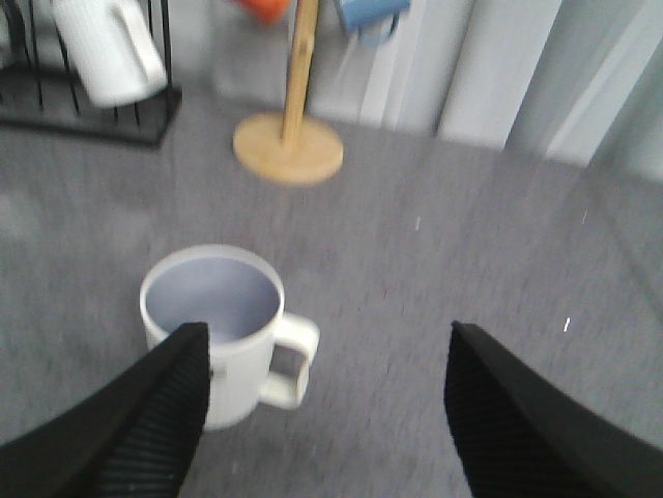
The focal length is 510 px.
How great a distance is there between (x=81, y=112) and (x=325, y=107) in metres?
0.302

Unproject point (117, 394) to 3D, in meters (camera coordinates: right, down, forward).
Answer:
(-0.033, 0.025, 0.081)

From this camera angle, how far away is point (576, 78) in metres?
0.627

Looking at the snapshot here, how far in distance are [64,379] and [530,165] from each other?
1.924 feet

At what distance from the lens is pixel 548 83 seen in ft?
2.121

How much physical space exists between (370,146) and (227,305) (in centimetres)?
34.9

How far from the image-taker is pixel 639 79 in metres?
0.634

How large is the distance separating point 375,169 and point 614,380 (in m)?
0.327

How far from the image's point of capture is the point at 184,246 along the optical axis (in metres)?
0.469

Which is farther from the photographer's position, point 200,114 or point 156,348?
point 200,114

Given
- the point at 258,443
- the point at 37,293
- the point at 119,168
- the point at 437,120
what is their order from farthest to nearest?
the point at 437,120, the point at 119,168, the point at 37,293, the point at 258,443

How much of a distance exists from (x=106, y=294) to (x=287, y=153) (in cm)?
26.7

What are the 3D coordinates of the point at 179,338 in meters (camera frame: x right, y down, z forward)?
(-0.030, 0.020, 0.102)

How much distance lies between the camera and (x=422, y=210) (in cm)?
56.7

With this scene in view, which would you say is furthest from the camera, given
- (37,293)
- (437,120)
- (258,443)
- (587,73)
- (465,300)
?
(437,120)

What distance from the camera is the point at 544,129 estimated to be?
683 mm

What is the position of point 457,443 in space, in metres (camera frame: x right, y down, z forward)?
(0.028, 0.044, 0.110)

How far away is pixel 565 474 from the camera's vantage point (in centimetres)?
6.5

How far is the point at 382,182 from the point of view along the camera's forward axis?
23.51 inches

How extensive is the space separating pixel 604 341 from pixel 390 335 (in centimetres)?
20.3

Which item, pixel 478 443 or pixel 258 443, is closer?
pixel 478 443

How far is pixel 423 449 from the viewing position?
362mm

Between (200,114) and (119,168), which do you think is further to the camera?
(200,114)
